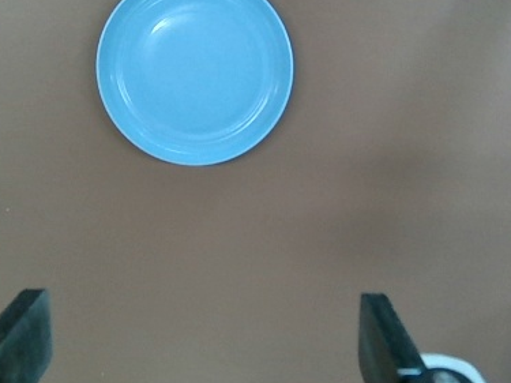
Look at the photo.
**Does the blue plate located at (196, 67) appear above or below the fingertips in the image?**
above

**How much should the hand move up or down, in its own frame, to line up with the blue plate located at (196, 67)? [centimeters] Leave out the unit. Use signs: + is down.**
-6.3

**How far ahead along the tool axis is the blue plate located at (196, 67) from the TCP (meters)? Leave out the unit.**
0.398

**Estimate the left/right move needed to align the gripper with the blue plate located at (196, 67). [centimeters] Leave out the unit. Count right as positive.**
-3.5

